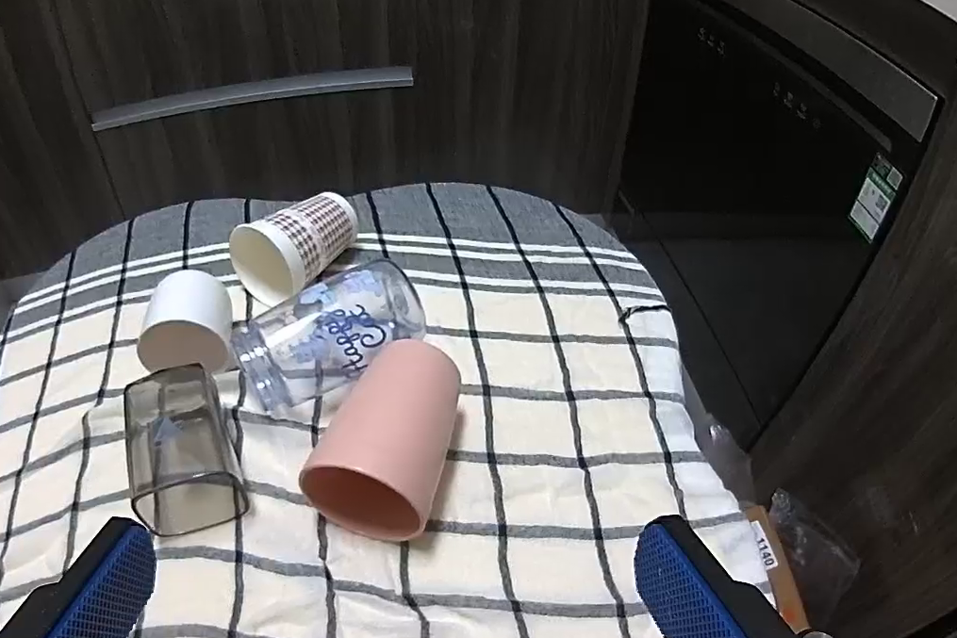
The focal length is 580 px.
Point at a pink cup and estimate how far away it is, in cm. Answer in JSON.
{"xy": [372, 471], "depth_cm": 28.2}
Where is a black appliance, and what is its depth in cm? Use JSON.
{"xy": [775, 139], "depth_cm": 55.8}
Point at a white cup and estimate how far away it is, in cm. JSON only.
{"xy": [189, 318], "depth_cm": 37.1}
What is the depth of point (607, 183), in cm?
108.6
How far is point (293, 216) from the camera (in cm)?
43.9
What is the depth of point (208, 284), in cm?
40.3
